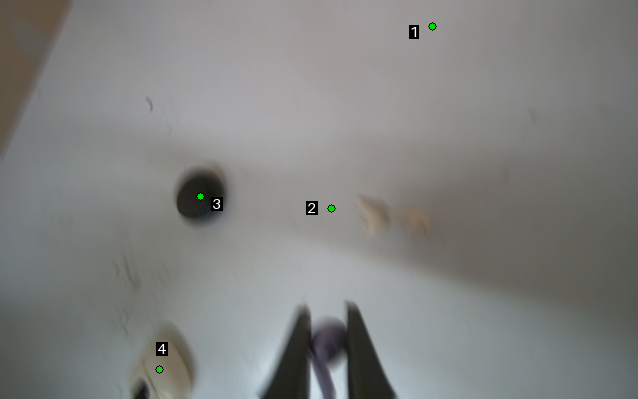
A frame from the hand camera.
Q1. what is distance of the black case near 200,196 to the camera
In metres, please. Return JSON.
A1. {"answer_m": 0.218}

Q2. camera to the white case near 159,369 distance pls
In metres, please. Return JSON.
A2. {"answer_m": 0.190}

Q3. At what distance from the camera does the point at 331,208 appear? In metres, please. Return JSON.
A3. {"answer_m": 0.204}

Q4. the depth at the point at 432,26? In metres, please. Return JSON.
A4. {"answer_m": 0.218}

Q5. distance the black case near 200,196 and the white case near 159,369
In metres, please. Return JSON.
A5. {"answer_m": 0.141}

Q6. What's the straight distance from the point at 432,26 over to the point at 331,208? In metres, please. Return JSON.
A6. {"answer_m": 0.193}

